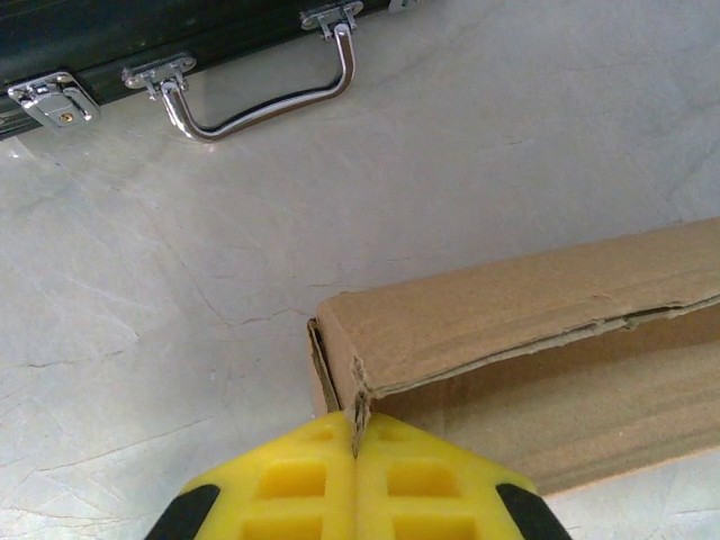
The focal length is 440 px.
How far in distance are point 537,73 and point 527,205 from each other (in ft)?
0.29

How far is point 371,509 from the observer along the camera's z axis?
0.06 m

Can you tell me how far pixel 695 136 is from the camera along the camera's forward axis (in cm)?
29.8

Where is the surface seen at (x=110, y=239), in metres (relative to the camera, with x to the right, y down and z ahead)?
(-0.131, -0.017, 0.236)

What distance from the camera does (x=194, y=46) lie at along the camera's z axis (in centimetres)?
21.5

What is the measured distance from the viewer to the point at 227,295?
243 millimetres

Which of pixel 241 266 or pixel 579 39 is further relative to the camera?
pixel 579 39

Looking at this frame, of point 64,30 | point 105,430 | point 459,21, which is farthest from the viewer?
point 459,21

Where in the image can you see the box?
[506,304]

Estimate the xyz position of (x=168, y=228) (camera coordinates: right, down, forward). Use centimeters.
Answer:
(-10.2, -2.3, 24.1)

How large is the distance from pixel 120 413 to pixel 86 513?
0.171 feet

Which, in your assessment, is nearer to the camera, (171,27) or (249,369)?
(171,27)

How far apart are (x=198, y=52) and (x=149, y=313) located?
5.41 inches

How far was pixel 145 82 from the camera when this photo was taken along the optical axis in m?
0.21

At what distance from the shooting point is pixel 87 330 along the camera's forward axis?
0.23 metres

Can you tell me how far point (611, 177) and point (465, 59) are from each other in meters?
0.12

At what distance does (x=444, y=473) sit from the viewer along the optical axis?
0.07 m

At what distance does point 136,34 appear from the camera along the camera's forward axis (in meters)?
0.19
